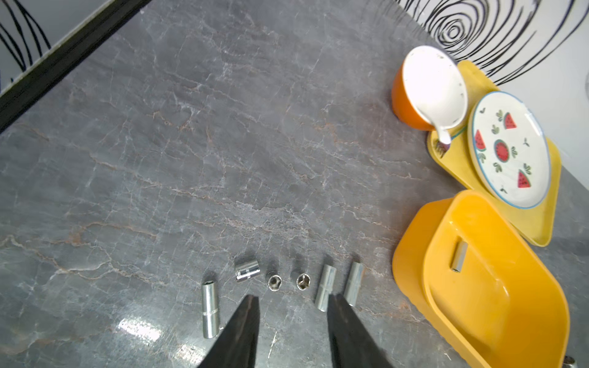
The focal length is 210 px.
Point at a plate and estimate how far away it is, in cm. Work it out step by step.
Position in the image: (508, 147)
Opposite edges: (493, 92), (524, 209)
Apparent size = √((524 - 493)² + (209 - 92)²) = 121 px
Actual size ≈ 20.5 cm
Depth = focal length · actual size / apparent size = 210 · 20.5 / 121 = 35.6 cm
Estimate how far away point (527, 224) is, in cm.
38.0
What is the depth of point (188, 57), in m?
0.253
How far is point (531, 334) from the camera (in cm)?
29.4
